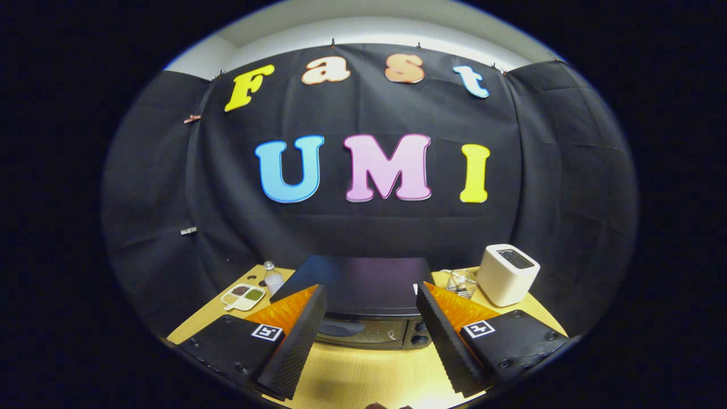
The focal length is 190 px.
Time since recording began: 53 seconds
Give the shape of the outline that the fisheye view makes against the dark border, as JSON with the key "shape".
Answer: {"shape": "rounded, roughly circular"}
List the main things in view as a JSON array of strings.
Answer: ["colourful cut-out letters", "black cloth backdrop", "black oven", "white box-shaped object with a dark top panel", "small divided dish", "wooden tabletop", "two black and orange gripper fingers with square markers"]
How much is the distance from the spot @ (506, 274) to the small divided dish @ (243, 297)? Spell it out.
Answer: Eighty-seven centimetres
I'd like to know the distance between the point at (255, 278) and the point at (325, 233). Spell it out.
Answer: Forty centimetres
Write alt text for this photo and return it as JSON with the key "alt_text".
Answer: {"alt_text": "Fisheye view from a gripper facing a black oven on a wooden table, with colourful letters on a black cloth behind it."}
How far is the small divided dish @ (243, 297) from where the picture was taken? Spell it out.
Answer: Forty-nine centimetres
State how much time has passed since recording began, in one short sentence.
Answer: 53 seconds have passed since recording began.
